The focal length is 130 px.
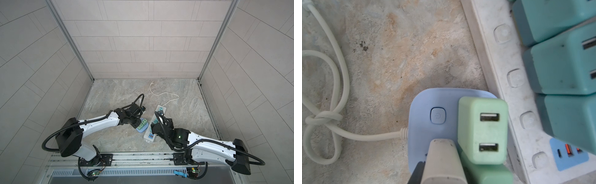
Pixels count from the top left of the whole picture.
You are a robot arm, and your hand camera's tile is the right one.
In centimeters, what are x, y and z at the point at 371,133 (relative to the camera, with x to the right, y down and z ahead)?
(-9.4, 4.7, 14.5)

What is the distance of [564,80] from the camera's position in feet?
0.32

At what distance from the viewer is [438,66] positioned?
0.15 metres

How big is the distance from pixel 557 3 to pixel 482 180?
11.8cm

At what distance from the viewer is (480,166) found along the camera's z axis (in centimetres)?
8.7

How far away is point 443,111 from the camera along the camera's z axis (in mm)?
120

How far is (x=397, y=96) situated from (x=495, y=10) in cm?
13.4

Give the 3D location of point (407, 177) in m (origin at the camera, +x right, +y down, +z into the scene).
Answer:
(-0.052, 0.099, 0.150)

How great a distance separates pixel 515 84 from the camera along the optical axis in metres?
0.13

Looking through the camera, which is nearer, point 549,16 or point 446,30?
point 549,16

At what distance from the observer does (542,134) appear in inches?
5.22

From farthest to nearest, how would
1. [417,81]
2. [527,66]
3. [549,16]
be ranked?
[417,81]
[527,66]
[549,16]

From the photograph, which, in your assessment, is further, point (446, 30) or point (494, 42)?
point (446, 30)

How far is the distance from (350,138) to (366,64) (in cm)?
8.1

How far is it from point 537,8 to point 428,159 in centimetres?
13.0

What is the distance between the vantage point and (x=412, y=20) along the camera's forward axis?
0.472ft

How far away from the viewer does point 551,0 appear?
9.2 cm

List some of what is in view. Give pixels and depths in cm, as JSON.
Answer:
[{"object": "white charger block", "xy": [443, 158], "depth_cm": 8.3}, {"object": "small blue power strip", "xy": [421, 102], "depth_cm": 12.1}]
